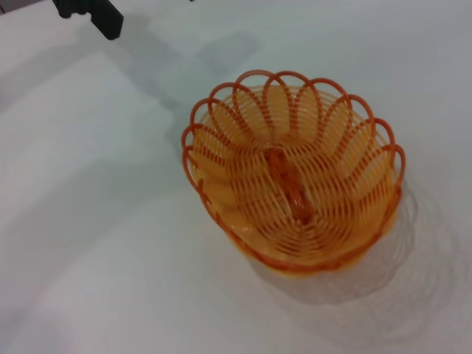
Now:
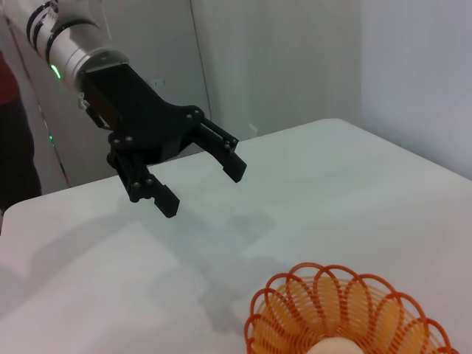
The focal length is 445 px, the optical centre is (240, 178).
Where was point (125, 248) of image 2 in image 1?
[66, 70]
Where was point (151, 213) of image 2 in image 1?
[94, 34]
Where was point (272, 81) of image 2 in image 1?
out of view
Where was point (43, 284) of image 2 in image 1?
out of view
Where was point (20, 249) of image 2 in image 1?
out of view
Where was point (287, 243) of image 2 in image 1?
[243, 60]
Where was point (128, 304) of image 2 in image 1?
[72, 125]
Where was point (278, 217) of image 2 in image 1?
[235, 33]
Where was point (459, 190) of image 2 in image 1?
out of view
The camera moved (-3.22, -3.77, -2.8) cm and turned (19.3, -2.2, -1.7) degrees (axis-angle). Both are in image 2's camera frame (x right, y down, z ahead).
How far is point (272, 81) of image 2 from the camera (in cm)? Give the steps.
In image 1: out of view, so can't triangulate
Depth ≈ 133.0 cm
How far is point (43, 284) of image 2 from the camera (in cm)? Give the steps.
In image 1: out of view, so can't triangulate
Depth ≈ 51.4 cm
